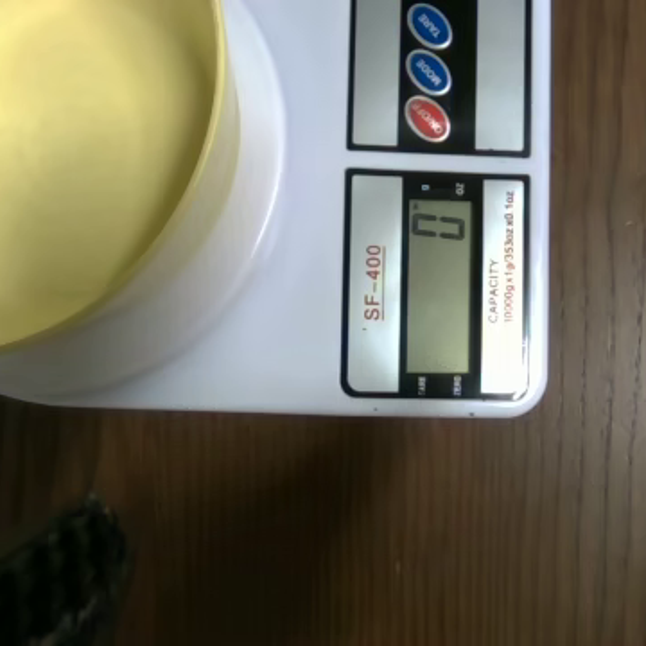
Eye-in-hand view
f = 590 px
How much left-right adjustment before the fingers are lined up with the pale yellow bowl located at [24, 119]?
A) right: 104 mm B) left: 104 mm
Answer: B
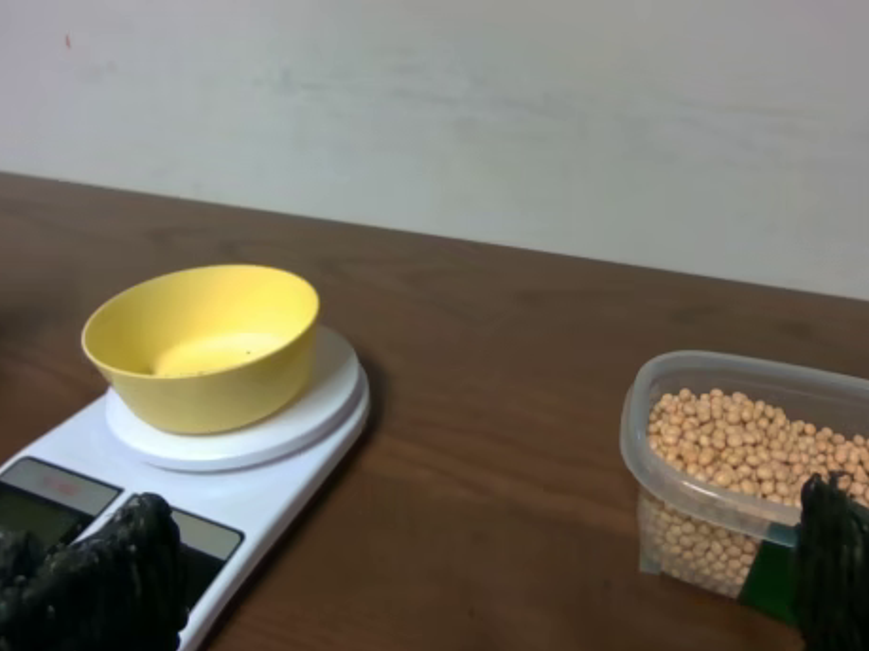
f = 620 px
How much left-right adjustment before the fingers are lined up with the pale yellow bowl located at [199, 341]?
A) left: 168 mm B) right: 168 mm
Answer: A
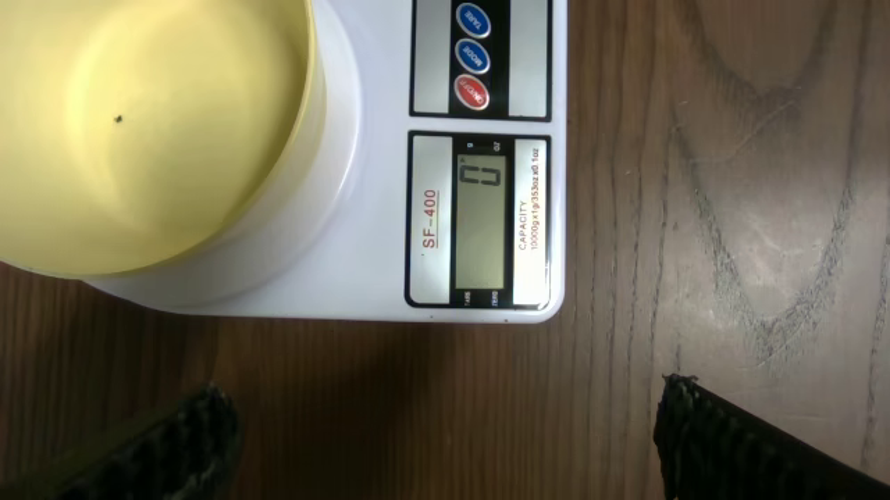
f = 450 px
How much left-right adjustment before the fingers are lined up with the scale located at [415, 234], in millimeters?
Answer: Left: 12 mm.
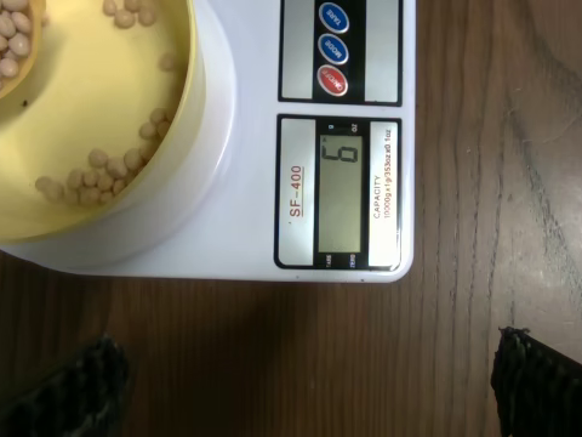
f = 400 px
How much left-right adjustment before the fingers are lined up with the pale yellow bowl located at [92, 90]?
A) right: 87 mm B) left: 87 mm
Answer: B
